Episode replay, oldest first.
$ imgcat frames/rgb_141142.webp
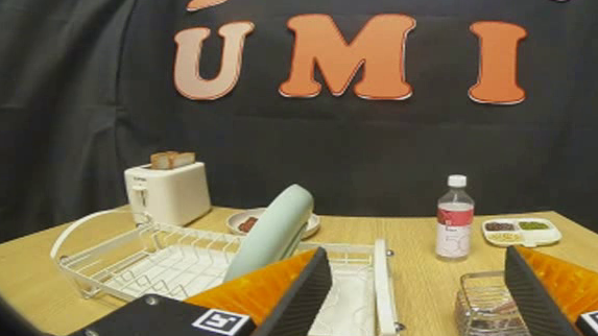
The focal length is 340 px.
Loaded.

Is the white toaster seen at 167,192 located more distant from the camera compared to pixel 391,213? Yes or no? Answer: No
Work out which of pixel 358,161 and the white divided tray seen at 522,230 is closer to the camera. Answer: The white divided tray seen at 522,230
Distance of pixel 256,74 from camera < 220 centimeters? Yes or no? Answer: Yes
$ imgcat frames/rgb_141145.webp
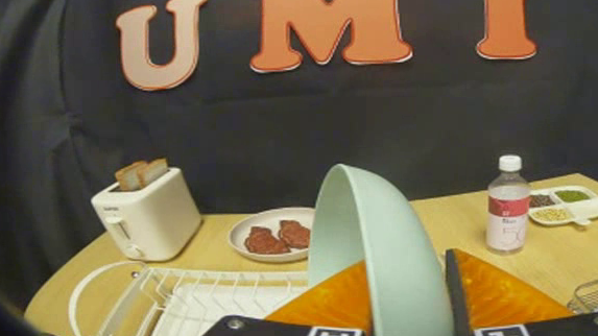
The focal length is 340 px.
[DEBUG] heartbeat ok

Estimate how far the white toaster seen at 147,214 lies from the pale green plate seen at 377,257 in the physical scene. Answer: 53.2 centimeters
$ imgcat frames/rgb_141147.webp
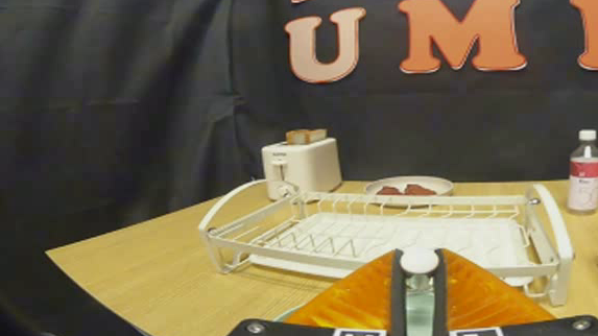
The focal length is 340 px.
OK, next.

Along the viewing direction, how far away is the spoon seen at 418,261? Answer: 12.9 centimeters
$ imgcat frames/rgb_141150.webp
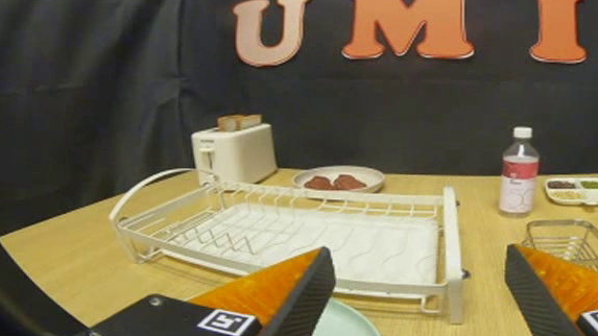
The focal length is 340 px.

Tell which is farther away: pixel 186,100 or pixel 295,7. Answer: Pixel 186,100
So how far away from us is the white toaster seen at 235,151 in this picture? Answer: 73.6 centimeters
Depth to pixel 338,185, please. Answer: 76.6 centimeters
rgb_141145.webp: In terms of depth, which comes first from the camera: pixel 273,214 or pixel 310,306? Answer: Pixel 310,306
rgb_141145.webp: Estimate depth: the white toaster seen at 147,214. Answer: 54.6 centimeters
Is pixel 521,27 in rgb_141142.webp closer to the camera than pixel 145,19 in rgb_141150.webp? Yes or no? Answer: Yes
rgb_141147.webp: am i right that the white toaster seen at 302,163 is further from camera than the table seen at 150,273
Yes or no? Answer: Yes
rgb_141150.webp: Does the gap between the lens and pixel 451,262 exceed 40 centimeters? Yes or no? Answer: No
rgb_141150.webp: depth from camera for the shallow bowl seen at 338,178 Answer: 81.1 centimeters
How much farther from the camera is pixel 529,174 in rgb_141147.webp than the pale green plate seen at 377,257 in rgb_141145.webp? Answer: 64.3 centimeters
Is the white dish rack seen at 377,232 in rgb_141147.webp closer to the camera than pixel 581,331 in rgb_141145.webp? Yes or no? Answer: No
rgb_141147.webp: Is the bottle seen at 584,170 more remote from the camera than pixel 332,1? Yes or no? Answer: No
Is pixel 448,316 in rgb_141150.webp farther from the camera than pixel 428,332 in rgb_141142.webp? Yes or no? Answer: No
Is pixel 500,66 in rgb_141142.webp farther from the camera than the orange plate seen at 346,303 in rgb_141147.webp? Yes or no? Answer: Yes
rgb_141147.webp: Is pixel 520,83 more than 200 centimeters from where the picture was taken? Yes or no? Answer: No
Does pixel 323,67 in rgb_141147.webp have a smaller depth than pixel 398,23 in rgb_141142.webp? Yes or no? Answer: No
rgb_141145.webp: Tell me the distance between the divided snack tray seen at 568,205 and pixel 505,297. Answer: 55.7 centimeters
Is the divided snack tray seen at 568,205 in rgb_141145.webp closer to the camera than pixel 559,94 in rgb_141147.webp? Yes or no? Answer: Yes
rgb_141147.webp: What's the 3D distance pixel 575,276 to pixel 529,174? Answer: 55.7 centimeters
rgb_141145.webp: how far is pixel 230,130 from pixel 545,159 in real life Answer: 76.4 centimeters
